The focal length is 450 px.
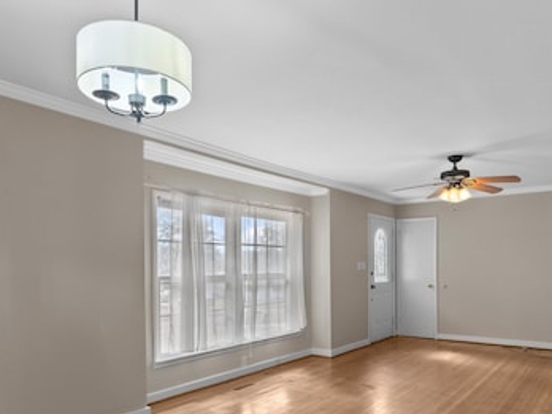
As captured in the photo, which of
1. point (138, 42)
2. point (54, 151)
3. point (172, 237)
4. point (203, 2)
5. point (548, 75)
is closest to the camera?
point (138, 42)

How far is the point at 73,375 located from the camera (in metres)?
3.38

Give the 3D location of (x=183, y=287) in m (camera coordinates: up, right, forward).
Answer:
(-0.84, -0.94, 4.61)

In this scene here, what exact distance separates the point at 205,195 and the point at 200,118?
4.24 feet

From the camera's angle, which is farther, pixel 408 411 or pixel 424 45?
pixel 408 411

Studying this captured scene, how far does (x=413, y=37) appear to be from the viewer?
97.7 inches

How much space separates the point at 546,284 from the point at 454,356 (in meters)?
1.85

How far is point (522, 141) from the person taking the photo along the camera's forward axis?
173 inches

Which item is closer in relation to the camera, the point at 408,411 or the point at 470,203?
the point at 408,411

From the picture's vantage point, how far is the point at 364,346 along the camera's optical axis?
6.94 metres

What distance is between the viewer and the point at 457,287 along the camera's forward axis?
7353 millimetres

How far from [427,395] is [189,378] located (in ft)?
8.09

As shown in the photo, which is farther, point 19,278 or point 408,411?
point 408,411

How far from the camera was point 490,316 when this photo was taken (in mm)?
6999

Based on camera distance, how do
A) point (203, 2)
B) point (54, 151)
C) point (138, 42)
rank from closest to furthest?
point (138, 42) → point (203, 2) → point (54, 151)

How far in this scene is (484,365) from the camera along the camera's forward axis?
555 centimetres

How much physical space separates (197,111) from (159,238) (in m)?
1.41

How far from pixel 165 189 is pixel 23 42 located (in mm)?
2026

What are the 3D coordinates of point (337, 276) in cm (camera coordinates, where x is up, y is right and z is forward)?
(-103, 89, 647)

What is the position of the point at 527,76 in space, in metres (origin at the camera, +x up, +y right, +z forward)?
(0.82, 1.61, 2.94)

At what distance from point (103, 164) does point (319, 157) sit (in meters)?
2.31

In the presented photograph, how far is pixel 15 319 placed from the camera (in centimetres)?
311

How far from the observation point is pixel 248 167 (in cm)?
526
